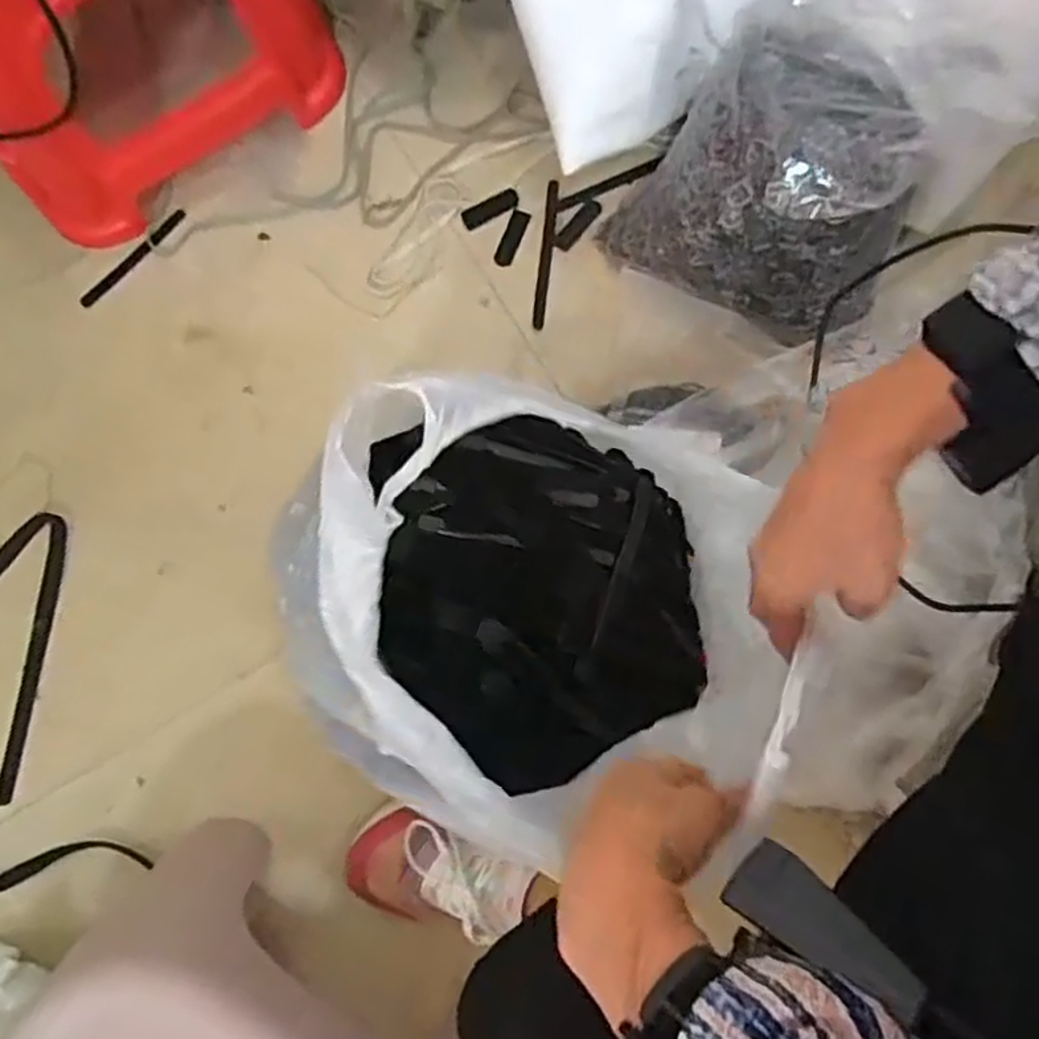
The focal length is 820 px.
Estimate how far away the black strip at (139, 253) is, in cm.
75.1
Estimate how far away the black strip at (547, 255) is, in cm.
73.7
